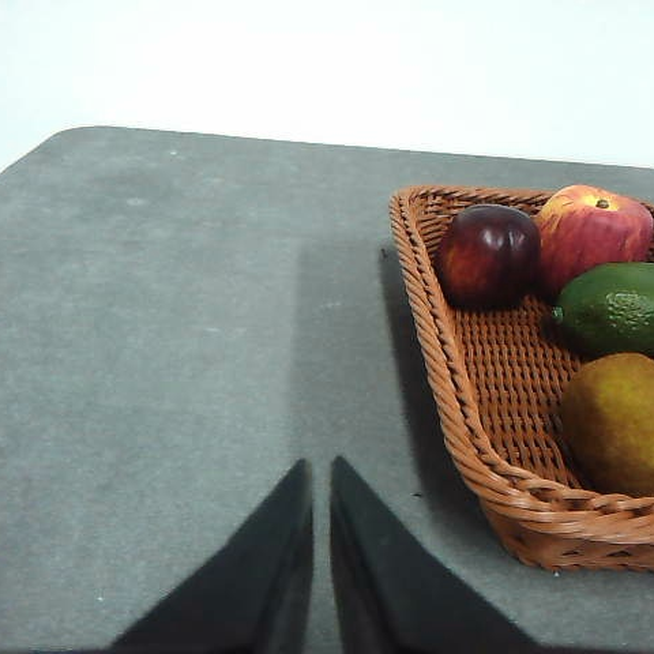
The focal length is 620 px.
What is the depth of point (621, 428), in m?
0.249
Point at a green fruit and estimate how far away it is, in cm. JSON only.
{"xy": [632, 308], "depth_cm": 32.8}
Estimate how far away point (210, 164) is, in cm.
62.6
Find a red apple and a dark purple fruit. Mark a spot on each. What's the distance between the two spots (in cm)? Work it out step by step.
Red apple: pixel (592, 232), depth ≈ 36.6 cm
Dark purple fruit: pixel (488, 254), depth ≈ 36.5 cm
Gap in the image plane ≈ 6.2 cm
Depth gap = 36.6 - 36.5 = 0.1 cm
Total distance = √(gap in the image plane² + depth gap²) = √(6.2² + 0.1²) = 6.2 cm
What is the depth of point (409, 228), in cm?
37.0
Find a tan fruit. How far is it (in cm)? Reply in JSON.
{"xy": [646, 427], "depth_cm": 24.5}
